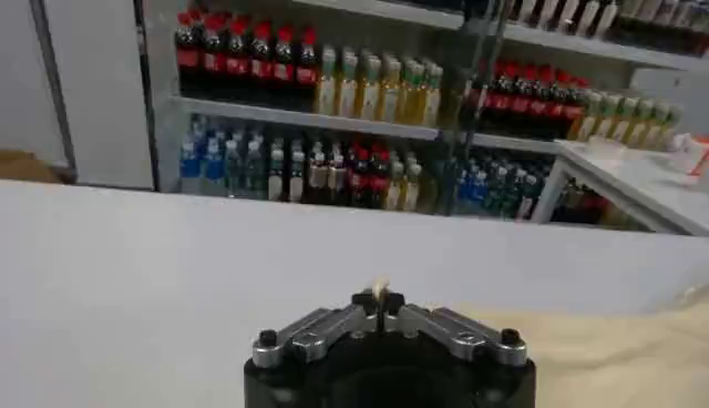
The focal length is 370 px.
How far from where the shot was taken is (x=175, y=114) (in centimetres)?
119.8

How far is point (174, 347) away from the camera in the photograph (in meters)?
0.286

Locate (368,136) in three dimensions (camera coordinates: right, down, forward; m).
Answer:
(0.049, -0.279, 1.425)

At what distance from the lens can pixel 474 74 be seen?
3.665 ft

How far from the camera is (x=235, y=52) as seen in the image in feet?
3.650

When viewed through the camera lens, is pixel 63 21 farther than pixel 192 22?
Yes

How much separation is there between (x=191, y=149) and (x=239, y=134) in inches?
6.73

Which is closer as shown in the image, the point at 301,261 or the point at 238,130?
the point at 301,261

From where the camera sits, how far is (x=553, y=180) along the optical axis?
47.38 inches

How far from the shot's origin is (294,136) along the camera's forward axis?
4.686 ft

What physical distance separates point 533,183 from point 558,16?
579 millimetres

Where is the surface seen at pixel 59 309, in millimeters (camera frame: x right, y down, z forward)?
(-244, 83, 299)

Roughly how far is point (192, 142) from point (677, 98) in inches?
80.25

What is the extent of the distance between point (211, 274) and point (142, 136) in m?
1.724

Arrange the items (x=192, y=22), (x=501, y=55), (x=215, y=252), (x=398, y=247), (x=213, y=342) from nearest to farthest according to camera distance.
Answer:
1. (x=213, y=342)
2. (x=215, y=252)
3. (x=398, y=247)
4. (x=192, y=22)
5. (x=501, y=55)

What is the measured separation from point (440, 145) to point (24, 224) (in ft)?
3.783

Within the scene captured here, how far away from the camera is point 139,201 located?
1.508 ft

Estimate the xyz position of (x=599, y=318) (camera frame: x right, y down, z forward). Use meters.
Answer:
(0.262, 0.118, 0.388)

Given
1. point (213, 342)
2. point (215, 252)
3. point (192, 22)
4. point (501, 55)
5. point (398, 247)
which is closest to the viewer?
point (213, 342)

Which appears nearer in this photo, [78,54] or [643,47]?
[643,47]

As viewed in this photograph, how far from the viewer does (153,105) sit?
3.486 feet

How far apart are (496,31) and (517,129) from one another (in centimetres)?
41.0

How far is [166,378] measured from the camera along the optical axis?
26.2 cm
